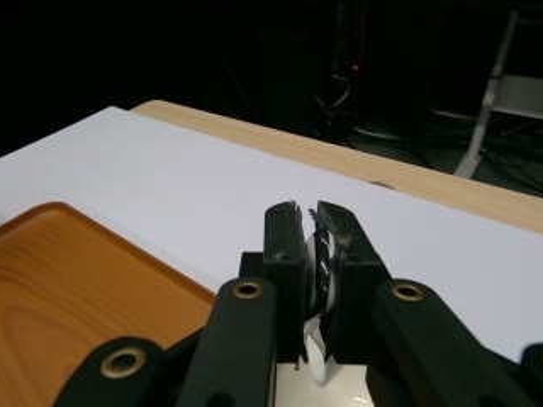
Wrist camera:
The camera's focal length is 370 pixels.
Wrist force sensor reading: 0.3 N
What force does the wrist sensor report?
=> 0.3 N
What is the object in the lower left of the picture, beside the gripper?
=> A brown wooden tray
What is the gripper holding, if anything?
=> A thin black and white object
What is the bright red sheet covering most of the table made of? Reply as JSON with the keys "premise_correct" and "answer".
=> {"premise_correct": false, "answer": "The sheet covering most of the table is white, not bright red, and its material can't be told for sure."}
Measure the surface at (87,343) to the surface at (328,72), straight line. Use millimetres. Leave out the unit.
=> 1671
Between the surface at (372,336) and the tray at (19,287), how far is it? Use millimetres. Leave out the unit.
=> 400
